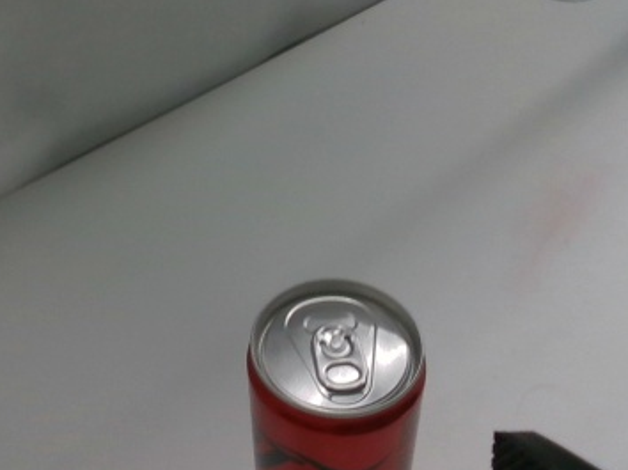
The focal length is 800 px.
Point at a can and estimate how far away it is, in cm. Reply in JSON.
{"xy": [336, 355], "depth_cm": 23.0}
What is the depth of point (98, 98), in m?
0.52
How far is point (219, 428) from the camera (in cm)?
39.2
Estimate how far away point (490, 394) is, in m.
0.39
